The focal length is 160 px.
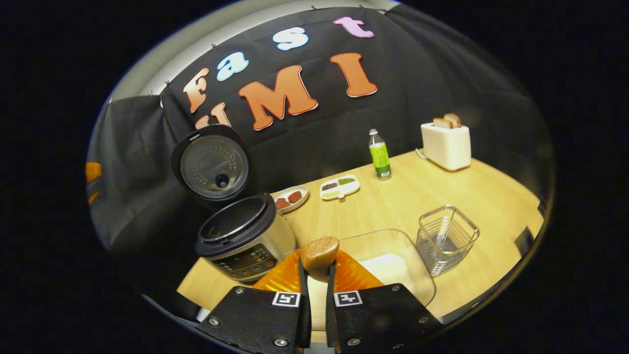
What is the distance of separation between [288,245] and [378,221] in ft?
0.75

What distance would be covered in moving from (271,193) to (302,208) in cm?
41.8

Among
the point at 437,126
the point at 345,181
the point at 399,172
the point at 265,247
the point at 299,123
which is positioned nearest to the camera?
the point at 265,247

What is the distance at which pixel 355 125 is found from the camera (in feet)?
2.39

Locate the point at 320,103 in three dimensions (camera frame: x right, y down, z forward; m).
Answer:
(0.020, -0.434, 0.699)

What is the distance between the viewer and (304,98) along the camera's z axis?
691mm

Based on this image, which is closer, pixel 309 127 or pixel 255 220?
pixel 255 220

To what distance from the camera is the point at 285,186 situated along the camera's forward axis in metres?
0.92

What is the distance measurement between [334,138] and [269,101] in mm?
417

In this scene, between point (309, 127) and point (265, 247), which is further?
point (309, 127)

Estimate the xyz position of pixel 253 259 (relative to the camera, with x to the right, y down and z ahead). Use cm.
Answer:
(-12.6, 18.1, 25.9)

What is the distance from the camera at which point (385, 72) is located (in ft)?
1.86

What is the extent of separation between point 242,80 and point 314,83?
0.42 m

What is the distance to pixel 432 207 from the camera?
0.32 m

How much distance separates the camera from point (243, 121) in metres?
0.76

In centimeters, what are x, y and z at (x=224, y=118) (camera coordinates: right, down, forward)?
(-55.3, -42.1, 75.7)

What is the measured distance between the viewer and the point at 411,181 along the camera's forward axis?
1.571 feet

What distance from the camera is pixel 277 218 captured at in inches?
12.39

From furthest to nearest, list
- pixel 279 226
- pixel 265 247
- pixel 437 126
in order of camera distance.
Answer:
1. pixel 437 126
2. pixel 279 226
3. pixel 265 247

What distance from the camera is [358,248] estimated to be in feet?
0.95

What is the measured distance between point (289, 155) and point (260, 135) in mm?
211

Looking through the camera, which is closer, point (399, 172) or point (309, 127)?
point (399, 172)

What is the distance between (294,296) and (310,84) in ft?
2.81
